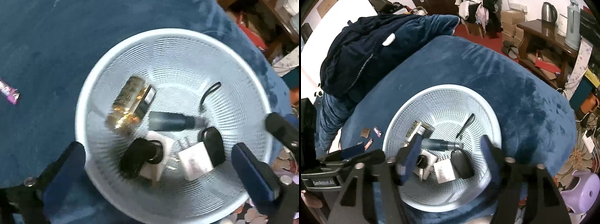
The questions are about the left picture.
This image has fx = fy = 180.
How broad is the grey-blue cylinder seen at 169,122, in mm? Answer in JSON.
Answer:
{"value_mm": 27}
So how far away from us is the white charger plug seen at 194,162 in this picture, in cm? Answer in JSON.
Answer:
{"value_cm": 22.8}
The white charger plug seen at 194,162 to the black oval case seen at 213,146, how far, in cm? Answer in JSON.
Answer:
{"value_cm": 4.3}
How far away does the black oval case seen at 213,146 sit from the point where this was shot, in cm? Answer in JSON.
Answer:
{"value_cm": 25.1}
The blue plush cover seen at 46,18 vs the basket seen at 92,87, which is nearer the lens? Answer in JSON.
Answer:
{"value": "basket"}
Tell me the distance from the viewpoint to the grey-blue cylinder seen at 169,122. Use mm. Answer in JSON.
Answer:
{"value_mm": 242}
